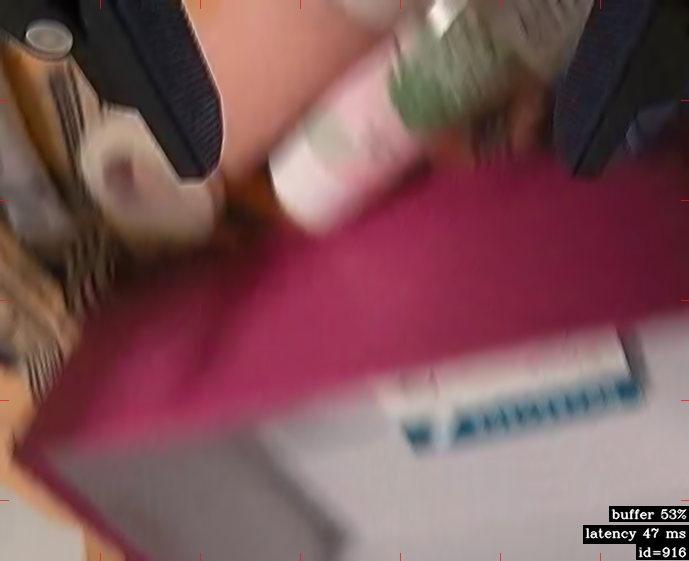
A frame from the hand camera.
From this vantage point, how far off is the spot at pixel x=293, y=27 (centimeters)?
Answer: 18.8 cm
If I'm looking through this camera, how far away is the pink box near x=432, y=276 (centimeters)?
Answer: 19.2 cm
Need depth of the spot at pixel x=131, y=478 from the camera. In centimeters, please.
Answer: 30.2 cm
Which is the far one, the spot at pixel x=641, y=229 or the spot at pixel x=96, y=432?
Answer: the spot at pixel x=96, y=432
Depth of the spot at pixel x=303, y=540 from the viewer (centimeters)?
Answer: 41.3 cm
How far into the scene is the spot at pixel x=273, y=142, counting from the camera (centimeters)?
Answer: 22.8 cm
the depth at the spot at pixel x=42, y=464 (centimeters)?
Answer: 25.8 cm
